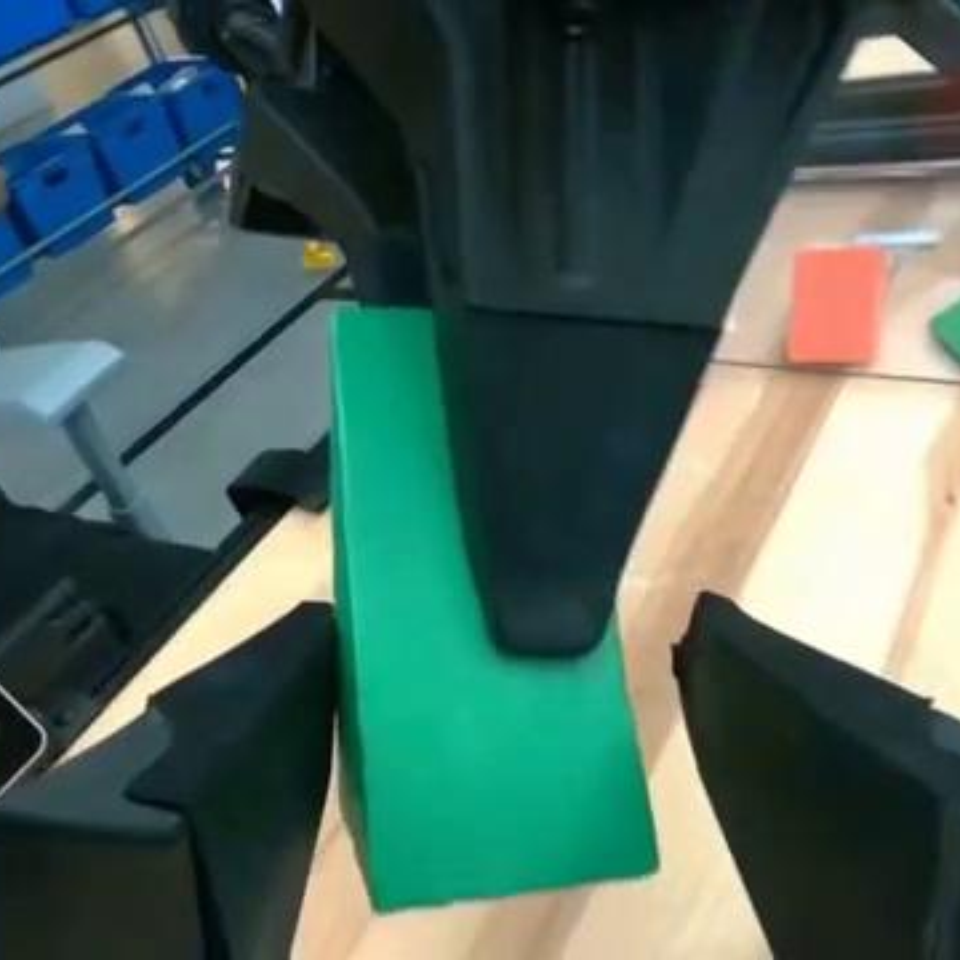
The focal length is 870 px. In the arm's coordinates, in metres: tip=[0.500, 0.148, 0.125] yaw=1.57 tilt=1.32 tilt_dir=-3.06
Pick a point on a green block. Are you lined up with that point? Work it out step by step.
Green block: at (494, 772)
Where the gripper would land, going straight down: (520, 631)
Error right in the image: about -0.003 m
Error up in the image: about -0.024 m
Image right, in the arm's axes = (cos(yaw), sin(yaw)) = (cos(1.57), sin(1.57)) = (0.001, 1.000)
Image up, in the arm's axes = (-sin(yaw), cos(yaw)) = (-1.000, 0.001)
Move = error right * image right + error up * image up = -0.003 * (0.001, 1.000) + (-0.024) * (-1.000, 0.001) = (0.024, -0.003) m
Goal = tip + move = (0.500, 0.148) + (0.024, -0.003) = (0.524, 0.145) m
Distance to move = sqrt(0.024^2 + (-0.003)^2) = 0.024 m
Lined up (within 0.02 m)? 0.024 >= 0.02, so no
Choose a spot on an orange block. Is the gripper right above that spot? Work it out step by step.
Orange block: at (838, 270)
Where the gripper would land, going straight down: (520, 631)
Error right in the image: about 0.114 m
Error up in the image: about 0.219 m
Image right, in the arm's axes = (cos(yaw), sin(yaw)) = (cos(1.57), sin(1.57)) = (0.001, 1.000)
Image up, in the arm's axes = (-sin(yaw), cos(yaw)) = (-1.000, 0.001)
Move = error right * image right + error up * image up = 0.114 * (0.001, 1.000) + 0.219 * (-1.000, 0.001) = (-0.219, 0.114) m
Goal = tip + move = (0.500, 0.148) + (-0.219, 0.114) = (0.281, 0.262) m
Distance to move = sqrt((-0.219)^2 + 0.114^2) = 0.247 m
Lined up (within 0.02 m)? 0.247 >= 0.02, so no
